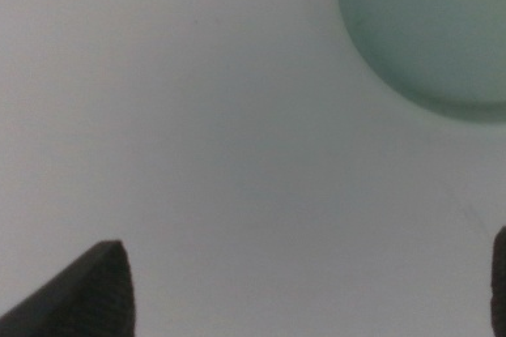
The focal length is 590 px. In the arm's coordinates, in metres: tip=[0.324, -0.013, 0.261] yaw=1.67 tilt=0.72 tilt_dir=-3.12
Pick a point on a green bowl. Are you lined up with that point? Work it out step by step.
Green bowl: at (477, 0)
Going straight down, the gripper lands at: (290, 309)
Error right in the picture ~ 0.134 m
Error up in the picture ~ 0.195 m
Picture right, in the arm's axes = (cos(yaw), sin(yaw)) = (cos(1.67), sin(1.67)) = (-0.099, 0.995)
Picture up, in the arm's axes = (-sin(yaw), cos(yaw)) = (-0.995, -0.099)
Move = error right * picture right + error up * picture up = 0.134 * (-0.099, 0.995) + 0.195 * (-0.995, -0.099) = (-0.207, 0.114) m
Target = tip + move = (0.324, -0.013) + (-0.207, 0.114) = (0.117, 0.101) m
Distance to move = sqrt((-0.207)**2 + 0.114**2) = 0.236 m
Lined up (within 0.02 m)? 0.236 >= 0.02, so no
